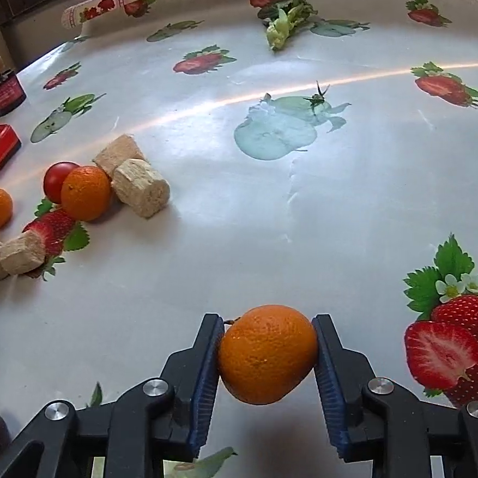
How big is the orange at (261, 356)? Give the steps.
Actual span ~ 3.3 cm
Opposite edges: (223, 382), (312, 324)
Apparent span = sqrt((312 - 223)**2 + (382 - 324)**2) = 106 px
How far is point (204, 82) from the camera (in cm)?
31.1
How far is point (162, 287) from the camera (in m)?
0.171
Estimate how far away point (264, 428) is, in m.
0.124
